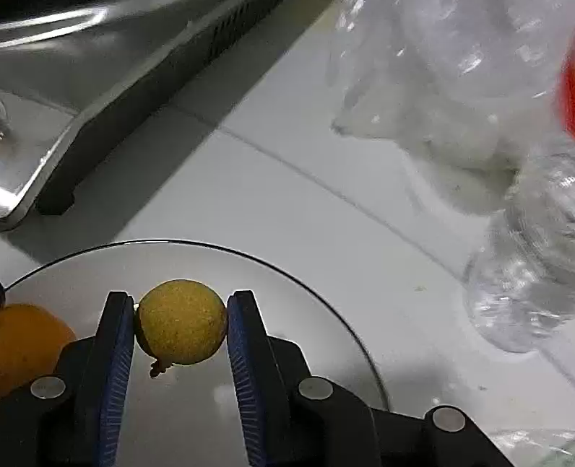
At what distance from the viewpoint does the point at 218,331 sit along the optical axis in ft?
0.377

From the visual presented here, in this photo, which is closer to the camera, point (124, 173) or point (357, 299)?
point (357, 299)

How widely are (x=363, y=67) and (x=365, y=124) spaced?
0.045 m

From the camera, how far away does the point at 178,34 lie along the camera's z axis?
211 mm

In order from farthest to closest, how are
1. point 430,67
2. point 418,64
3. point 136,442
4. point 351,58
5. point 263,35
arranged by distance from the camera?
point 263,35 > point 351,58 > point 418,64 > point 430,67 > point 136,442

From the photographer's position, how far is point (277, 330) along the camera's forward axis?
0.176 meters

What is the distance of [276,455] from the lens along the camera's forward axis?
0.072m

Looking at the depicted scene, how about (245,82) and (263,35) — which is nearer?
(245,82)

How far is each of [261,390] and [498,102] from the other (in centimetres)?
15.5

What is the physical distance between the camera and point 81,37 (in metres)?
0.209

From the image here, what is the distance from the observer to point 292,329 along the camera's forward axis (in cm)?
17.4

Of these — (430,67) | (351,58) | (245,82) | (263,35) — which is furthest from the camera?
(263,35)

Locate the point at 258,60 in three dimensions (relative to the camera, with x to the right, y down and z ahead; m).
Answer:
(-0.020, -0.143, 0.349)

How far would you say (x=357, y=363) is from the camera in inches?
6.25

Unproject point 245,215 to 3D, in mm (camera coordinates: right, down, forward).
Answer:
(-23, -10, 241)

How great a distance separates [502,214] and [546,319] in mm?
53

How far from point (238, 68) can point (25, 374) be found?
286 millimetres

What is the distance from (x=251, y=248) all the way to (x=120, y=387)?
0.140 metres

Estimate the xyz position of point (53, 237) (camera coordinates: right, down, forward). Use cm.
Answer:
(-12.7, 0.4, 22.0)

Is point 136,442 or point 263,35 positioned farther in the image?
point 263,35

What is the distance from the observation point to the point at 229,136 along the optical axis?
0.926ft

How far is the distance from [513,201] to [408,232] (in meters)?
0.078

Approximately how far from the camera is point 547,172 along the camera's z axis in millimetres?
144
